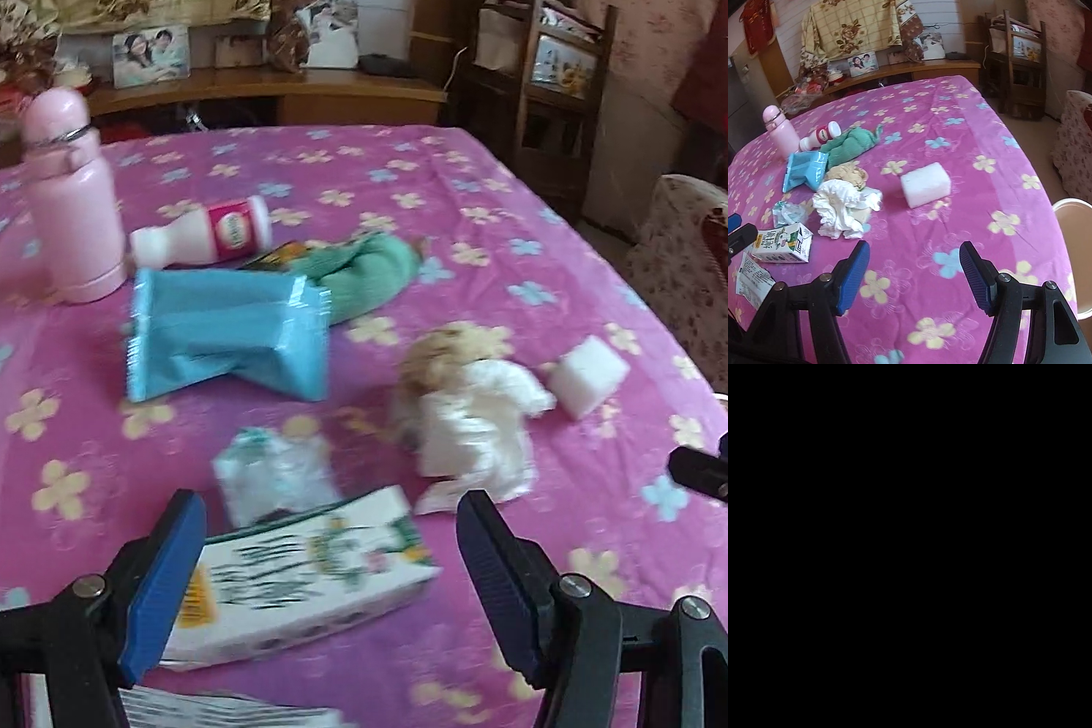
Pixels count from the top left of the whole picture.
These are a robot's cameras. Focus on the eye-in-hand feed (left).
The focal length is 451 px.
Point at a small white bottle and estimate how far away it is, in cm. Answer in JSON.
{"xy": [205, 239], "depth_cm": 33.4}
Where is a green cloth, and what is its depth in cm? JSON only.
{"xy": [364, 278], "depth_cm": 30.5}
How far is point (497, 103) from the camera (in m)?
1.206
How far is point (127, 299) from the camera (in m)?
0.328
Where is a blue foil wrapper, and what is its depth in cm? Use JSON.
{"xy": [227, 340], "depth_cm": 25.8}
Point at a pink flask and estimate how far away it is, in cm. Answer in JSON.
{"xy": [69, 202], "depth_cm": 25.9}
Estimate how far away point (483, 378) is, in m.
0.214
